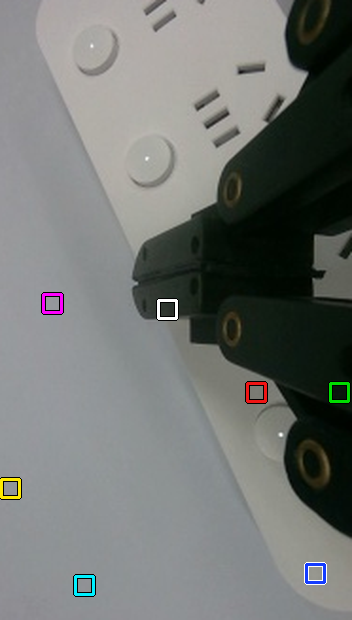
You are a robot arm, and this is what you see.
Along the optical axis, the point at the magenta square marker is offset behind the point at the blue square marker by 0.068 m.
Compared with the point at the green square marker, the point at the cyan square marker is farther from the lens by 0.104 m.
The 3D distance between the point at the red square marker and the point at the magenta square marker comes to 0.096 m.
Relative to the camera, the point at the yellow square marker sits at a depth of 0.170 m.
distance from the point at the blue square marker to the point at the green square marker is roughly 0.072 m
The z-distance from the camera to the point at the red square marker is 0.105 m.
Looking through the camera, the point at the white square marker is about 0.093 m away.
